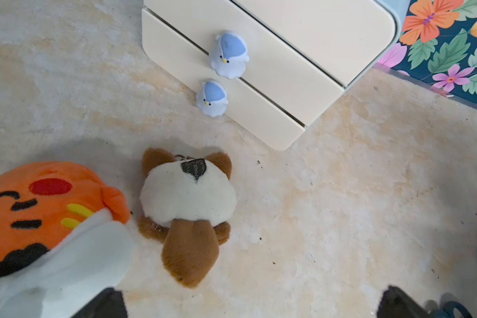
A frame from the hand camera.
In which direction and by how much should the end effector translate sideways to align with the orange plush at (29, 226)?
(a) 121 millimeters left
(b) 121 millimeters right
(a)
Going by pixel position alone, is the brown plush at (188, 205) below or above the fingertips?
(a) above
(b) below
(a)
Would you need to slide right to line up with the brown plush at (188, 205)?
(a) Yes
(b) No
(b)
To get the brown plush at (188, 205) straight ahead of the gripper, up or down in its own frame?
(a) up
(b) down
(b)
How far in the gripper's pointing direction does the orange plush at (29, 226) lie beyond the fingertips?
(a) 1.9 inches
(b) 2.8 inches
(a)
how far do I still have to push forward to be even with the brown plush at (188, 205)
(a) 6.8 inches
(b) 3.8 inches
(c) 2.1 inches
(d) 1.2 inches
(b)
